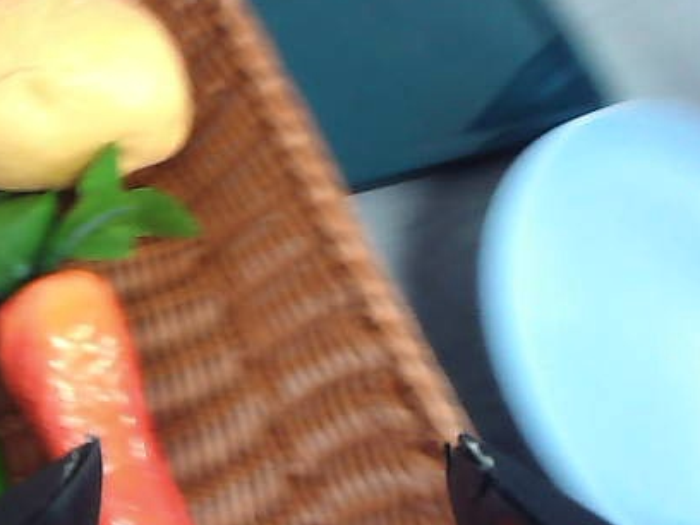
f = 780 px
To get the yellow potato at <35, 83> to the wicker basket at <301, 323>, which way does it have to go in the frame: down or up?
down
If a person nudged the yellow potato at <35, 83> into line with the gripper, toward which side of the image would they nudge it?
right
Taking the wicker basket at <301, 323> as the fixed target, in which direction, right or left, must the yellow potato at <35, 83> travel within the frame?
right
